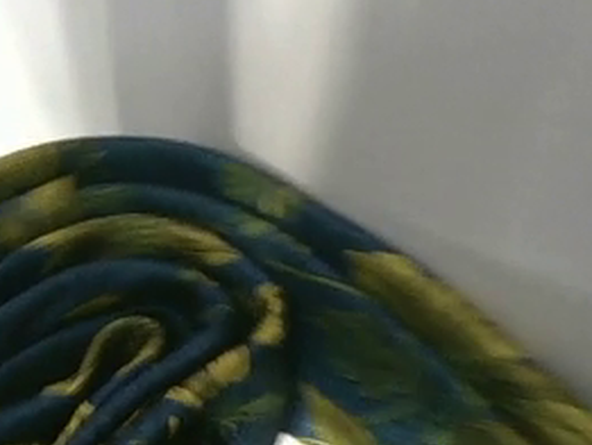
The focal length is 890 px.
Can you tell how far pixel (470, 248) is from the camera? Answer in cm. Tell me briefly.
Depth: 12.2 cm.
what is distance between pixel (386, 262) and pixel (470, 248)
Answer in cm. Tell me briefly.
Roughly 1.2 cm.
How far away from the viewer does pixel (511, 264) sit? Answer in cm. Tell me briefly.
11.9 cm.
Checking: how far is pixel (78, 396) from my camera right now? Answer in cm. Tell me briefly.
Depth: 13.4 cm.
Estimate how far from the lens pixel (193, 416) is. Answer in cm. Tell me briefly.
Close to 13.2 cm.
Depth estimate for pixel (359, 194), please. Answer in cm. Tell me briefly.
Approximately 13.4 cm.
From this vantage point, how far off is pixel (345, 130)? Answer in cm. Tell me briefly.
About 13.0 cm.
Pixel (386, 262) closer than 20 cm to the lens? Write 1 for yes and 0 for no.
1
